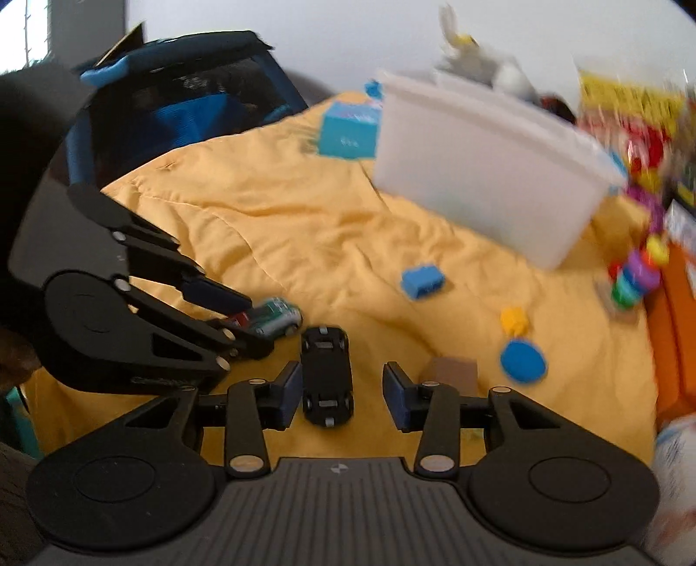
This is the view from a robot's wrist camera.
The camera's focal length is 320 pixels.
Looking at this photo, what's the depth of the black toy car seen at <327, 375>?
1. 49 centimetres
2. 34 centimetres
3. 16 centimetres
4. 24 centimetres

3

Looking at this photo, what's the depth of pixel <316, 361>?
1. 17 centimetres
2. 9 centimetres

1

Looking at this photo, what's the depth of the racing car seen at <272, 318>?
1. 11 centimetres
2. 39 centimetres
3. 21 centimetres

3

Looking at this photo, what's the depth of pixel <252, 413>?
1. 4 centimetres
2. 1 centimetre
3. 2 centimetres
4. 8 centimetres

4

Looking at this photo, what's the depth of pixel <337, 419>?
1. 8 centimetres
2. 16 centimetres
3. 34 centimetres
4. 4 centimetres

2

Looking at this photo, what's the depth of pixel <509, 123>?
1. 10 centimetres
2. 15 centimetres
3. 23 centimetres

3

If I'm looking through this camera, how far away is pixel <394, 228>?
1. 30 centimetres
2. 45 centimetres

1

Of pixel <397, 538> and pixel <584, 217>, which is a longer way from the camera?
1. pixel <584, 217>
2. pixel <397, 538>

1

